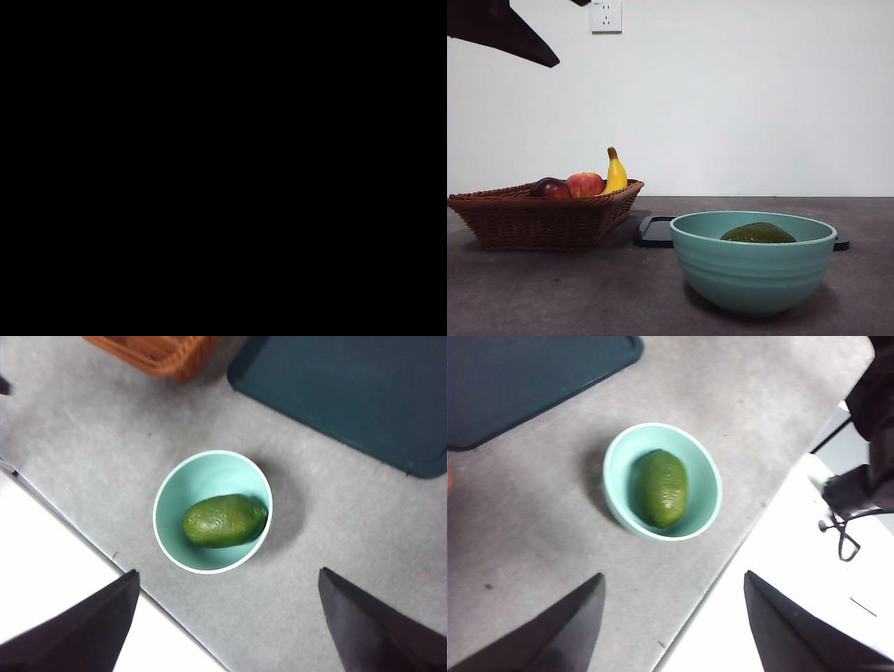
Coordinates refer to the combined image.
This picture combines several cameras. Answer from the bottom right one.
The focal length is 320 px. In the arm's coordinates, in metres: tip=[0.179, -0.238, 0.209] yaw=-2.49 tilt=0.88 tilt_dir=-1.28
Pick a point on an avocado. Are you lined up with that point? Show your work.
Avocado: at (661, 487)
Going straight down, the gripper lands at: (590, 625)
Error right in the picture ≈ 0.046 m
Error up in the picture ≈ 0.122 m
Picture right, in the arm's axes = (cos(yaw), sin(yaw)) = (cos(-2.49), sin(-2.49)) = (-0.795, -0.606)
Picture up, in the arm's axes = (-sin(yaw), cos(yaw)) = (0.606, -0.795)
Move = error right × picture right + error up × picture up = 0.046 × (-0.795, -0.606) + 0.122 × (0.606, -0.795) = (0.037, -0.125) m
Target = tip + move = (0.179, -0.238) + (0.037, -0.125) = (0.216, -0.363) m
Distance to move = √(0.037² + (-0.125)²) = 0.130 m
Lined up (within 0.02 m)? 0.130 ≥ 0.02, so no
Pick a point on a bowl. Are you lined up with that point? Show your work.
Bowl: at (620, 459)
Going straight down, the gripper lands at: (590, 625)
Error right in the picture ≈ 0.008 m
Error up in the picture ≈ 0.162 m
Picture right, in the arm's axes = (cos(yaw), sin(yaw)) = (cos(-2.49), sin(-2.49)) = (-0.795, -0.606)
Picture up, in the arm's axes = (-sin(yaw), cos(yaw)) = (0.606, -0.795)
Move = error right × picture right + error up × picture up = 0.008 × (-0.795, -0.606) + 0.162 × (0.606, -0.795) = (0.092, -0.134) m
Target = tip + move = (0.179, -0.238) + (0.092, -0.134) = (0.271, -0.372) m
Distance to move = √(0.092² + (-0.134)²) = 0.163 m
Lined up (within 0.02 m)? 0.163 ≥ 0.02, so no
